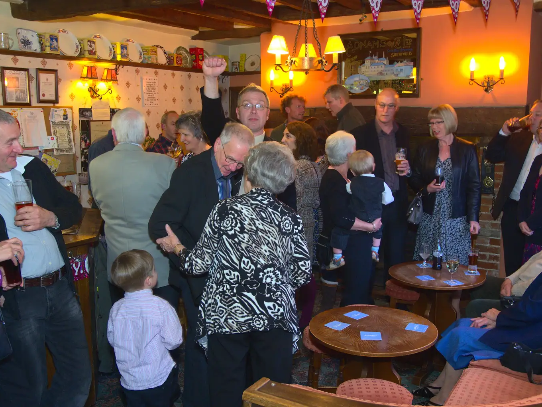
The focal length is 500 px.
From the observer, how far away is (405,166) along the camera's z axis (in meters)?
4.14

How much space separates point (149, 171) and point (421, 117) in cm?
442

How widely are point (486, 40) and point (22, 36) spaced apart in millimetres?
5541

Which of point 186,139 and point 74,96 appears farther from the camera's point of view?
point 74,96

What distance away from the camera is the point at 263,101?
3.00 m

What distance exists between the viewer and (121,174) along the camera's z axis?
9.98 feet

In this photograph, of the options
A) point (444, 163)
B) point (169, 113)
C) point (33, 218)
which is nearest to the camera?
point (33, 218)

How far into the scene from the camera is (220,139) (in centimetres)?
250

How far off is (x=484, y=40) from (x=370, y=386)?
5.05 m

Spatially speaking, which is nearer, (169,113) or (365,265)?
(365,265)

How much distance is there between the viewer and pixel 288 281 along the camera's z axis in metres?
2.30

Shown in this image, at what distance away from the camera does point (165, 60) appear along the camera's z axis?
8.06 meters

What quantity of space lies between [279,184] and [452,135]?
104 inches

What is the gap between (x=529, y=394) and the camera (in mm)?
2398

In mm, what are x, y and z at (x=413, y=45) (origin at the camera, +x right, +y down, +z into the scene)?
(1863, -2055, 6501)

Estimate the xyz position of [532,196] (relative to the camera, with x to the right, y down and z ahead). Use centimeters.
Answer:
(211, -5, 402)

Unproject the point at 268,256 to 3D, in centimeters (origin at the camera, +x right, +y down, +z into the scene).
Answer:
(-1, 23, 213)

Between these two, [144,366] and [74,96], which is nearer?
[144,366]

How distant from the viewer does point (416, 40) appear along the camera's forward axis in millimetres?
6458

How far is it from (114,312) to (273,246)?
100 centimetres

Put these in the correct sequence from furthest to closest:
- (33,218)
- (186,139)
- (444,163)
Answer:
1. (444,163)
2. (186,139)
3. (33,218)

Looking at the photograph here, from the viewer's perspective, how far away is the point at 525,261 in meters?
4.03

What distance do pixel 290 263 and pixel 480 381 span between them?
1.17 m
